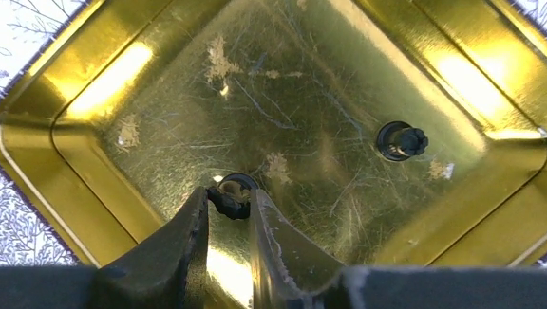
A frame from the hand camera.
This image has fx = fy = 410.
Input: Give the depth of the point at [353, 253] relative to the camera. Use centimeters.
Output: 19.2 centimeters
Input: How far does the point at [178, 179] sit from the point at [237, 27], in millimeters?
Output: 77 millimeters
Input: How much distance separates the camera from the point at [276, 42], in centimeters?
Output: 18.8 centimeters
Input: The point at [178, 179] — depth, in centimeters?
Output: 19.2 centimeters
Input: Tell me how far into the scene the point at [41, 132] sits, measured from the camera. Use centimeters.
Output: 17.8 centimeters
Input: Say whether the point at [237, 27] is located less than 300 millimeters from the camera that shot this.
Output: yes
